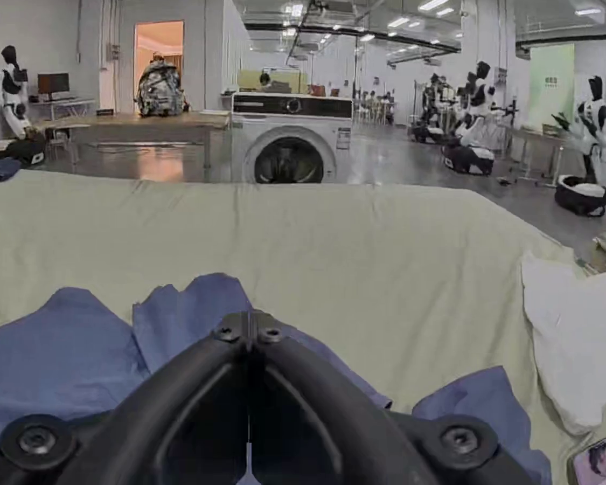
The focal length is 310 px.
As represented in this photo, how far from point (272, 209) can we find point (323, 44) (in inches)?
291.07

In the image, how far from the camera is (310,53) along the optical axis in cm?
658.7

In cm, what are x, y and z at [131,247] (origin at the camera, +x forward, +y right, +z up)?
(52.5, -32.5, -2.0)

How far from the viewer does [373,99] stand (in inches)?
267.07

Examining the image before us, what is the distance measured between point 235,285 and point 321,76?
7.619 m

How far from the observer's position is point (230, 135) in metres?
1.385

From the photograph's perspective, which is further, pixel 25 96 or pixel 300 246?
pixel 25 96

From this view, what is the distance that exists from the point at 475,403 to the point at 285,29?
809.2cm

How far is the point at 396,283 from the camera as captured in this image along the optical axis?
0.516 metres

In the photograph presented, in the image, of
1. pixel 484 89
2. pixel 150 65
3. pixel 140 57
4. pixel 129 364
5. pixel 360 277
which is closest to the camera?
pixel 129 364

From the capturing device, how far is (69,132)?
1.140m

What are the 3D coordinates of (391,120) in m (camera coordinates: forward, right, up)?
(6.794, 2.201, 2.801)

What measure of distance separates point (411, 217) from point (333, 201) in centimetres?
21.9

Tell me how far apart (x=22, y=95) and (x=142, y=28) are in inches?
151.71

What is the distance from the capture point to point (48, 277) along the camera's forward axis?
0.393 meters

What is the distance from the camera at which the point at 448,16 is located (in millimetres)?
5918

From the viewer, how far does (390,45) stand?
6.326 meters

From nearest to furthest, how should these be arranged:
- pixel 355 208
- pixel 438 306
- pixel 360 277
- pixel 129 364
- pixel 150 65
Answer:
pixel 129 364 → pixel 438 306 → pixel 360 277 → pixel 355 208 → pixel 150 65

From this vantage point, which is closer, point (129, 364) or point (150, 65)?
point (129, 364)

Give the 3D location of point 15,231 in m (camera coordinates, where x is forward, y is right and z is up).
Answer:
(0.471, -0.620, -0.011)

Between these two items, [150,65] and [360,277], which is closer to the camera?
[360,277]

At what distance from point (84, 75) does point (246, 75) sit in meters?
3.805

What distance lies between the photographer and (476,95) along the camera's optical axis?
11.544ft
